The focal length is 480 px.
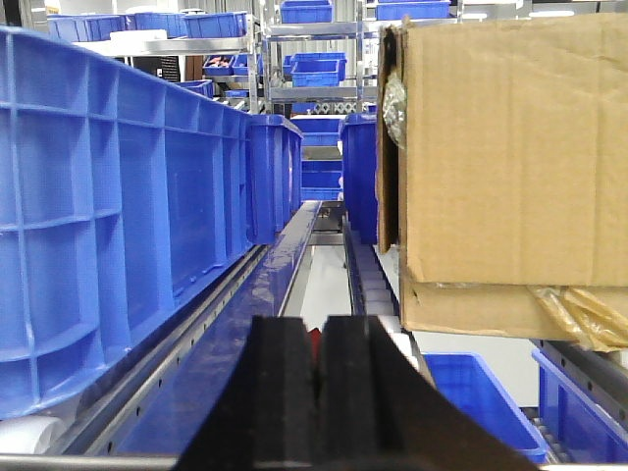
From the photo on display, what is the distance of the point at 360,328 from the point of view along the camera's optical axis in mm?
106

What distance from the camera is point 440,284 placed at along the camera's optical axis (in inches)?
12.07

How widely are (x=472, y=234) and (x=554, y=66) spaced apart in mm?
104

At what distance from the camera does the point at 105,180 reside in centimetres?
25.3

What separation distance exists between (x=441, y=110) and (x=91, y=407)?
24.9cm

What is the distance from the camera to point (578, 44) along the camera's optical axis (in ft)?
0.898

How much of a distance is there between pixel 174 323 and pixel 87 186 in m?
0.152

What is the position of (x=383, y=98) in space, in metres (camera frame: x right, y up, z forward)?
(0.045, 0.079, 0.316)

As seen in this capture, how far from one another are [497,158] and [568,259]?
7.2 cm

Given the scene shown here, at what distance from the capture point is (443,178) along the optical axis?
29.2 centimetres

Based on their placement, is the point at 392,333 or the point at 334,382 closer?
the point at 334,382

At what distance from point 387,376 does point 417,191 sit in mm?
220

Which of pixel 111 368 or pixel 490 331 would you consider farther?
pixel 490 331

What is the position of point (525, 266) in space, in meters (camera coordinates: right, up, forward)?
(0.125, -0.028, 0.290)

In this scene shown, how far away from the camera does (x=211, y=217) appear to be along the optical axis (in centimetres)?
43.8

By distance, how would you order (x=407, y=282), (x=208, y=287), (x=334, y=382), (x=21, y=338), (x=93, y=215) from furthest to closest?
(x=208, y=287)
(x=407, y=282)
(x=93, y=215)
(x=21, y=338)
(x=334, y=382)

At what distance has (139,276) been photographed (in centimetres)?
30.1

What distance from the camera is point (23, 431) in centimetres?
21.0

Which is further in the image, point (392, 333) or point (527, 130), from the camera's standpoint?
point (392, 333)

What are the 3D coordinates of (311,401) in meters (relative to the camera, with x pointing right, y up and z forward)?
(0.000, -0.030, 0.080)

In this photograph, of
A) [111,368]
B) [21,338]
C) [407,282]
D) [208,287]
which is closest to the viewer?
[21,338]

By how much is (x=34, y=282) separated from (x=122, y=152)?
8.5 cm

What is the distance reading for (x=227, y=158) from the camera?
18.84 inches
